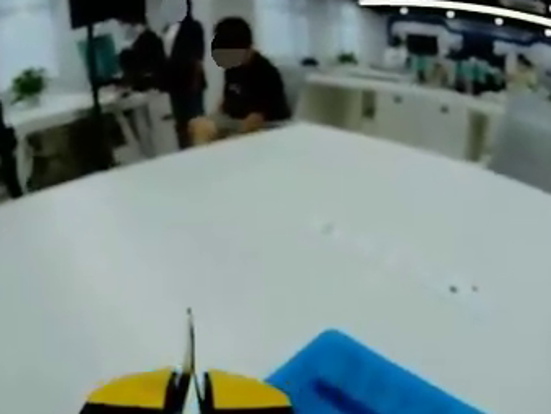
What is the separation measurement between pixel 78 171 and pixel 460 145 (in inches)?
105.19

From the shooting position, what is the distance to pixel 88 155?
2.22 metres

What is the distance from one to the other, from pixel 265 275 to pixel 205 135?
1.71 metres

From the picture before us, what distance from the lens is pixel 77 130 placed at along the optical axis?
84.85 inches

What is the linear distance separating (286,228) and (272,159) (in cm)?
31.4

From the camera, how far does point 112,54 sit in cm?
138.9

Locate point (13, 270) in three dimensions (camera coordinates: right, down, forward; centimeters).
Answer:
(-33.5, 8.8, 34.8)

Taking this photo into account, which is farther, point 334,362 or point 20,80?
point 20,80

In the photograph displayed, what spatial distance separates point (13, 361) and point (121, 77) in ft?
5.10

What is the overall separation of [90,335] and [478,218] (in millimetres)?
611

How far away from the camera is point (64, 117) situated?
1637 mm

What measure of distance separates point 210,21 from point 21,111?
2173 millimetres

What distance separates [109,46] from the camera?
1366 mm

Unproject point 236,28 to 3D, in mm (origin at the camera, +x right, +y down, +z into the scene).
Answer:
(-170, -986, 1718)

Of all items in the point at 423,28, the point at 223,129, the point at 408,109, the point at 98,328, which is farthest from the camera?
the point at 423,28

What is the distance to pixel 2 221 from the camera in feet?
1.51

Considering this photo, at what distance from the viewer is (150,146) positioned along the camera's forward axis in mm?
2230

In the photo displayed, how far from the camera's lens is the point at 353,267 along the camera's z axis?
413mm

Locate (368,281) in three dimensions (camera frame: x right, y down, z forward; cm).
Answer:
(11.1, 8.5, 38.6)

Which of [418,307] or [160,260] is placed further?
[160,260]

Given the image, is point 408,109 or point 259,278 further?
point 408,109

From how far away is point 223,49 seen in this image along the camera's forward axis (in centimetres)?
176.0

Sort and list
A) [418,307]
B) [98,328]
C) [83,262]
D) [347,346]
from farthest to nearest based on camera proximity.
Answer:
1. [83,262]
2. [418,307]
3. [98,328]
4. [347,346]
